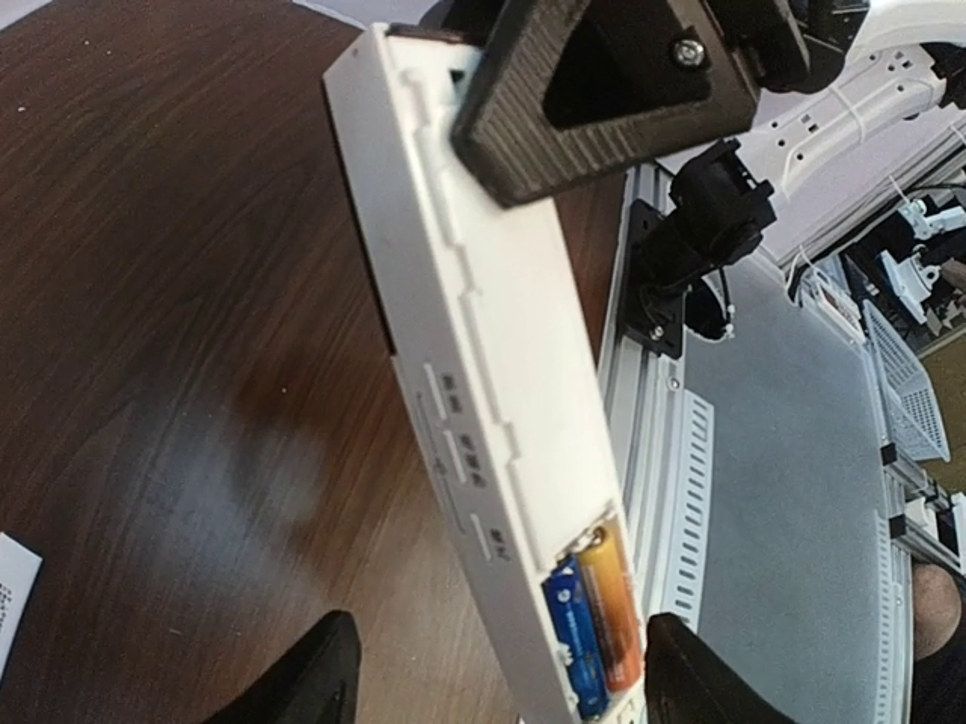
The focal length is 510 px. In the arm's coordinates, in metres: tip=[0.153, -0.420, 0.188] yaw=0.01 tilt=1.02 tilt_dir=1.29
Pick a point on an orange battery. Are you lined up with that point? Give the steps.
Orange battery: pixel (606, 573)
Spot straight below the gripper: (501, 640)
Gap right in the image: about 0.015 m
Gap up in the image: about 0.013 m
Image right, in the arm's axes = (cos(yaw), sin(yaw)) = (cos(0.01), sin(0.01)) = (1.000, 0.010)
Image up, in the arm's axes = (-sin(yaw), cos(yaw)) = (-0.010, 1.000)
Move = gap right * image right + gap up * image up = 0.015 * (1.000, 0.010) + 0.013 * (-0.010, 1.000) = (0.015, 0.013) m
Target = tip + move = (0.153, -0.420) + (0.015, 0.013) = (0.168, -0.407) m
Distance to move = sqrt(0.015^2 + 0.013^2) = 0.01985 m
Lined up (within 0.02 m)? 0.01985 < 0.02, so yes
